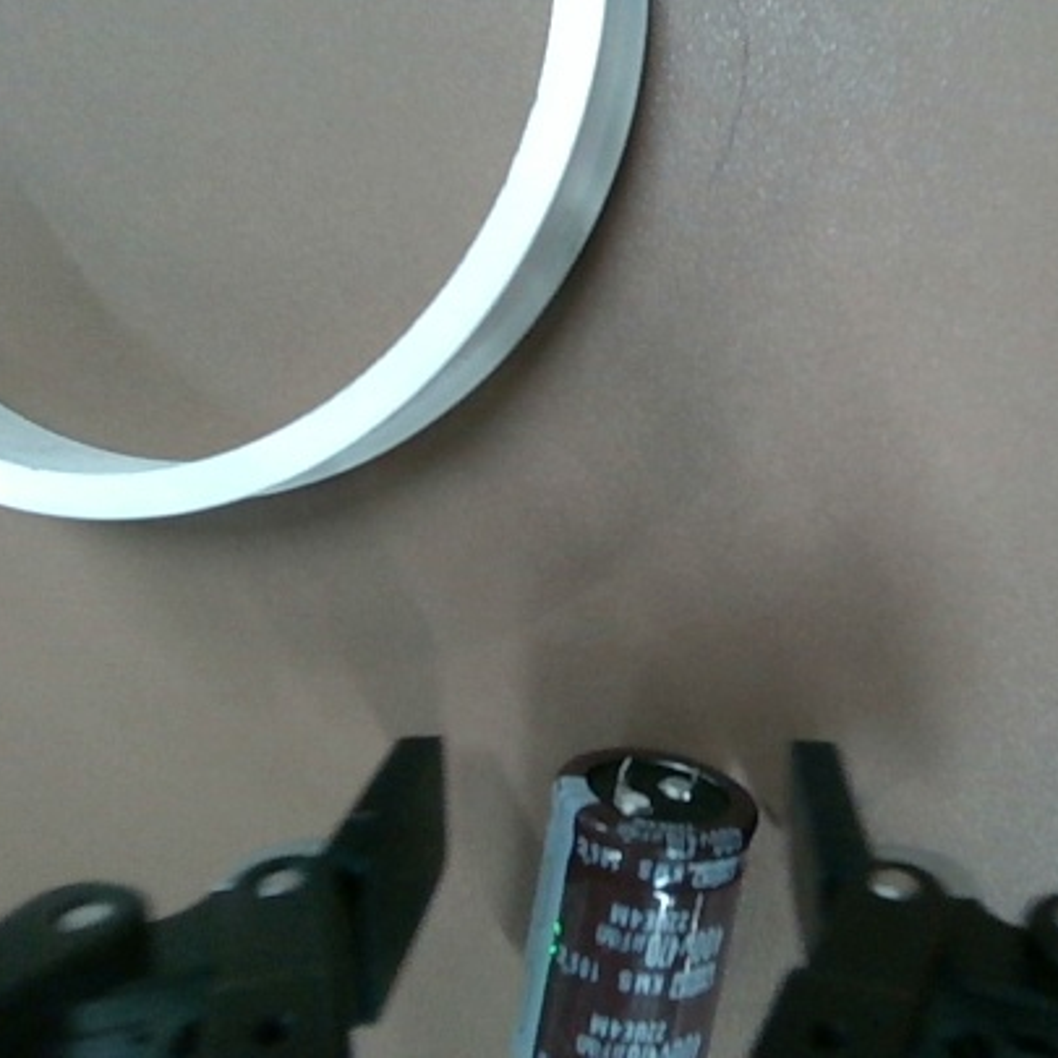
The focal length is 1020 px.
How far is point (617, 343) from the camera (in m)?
0.161
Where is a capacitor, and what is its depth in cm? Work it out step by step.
Location: (649, 834)
Endpoints: (535, 895), (731, 930)
Size in pixels = √((731 − 535)² + (930 − 895)²) = 199 px
Physical size ≈ 2.8 cm
Depth = focal length × physical size ÷ size in pixels = 1020 × 2.8 ÷ 199 = 14.4 cm
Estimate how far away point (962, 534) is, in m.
0.154
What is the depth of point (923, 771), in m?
0.157
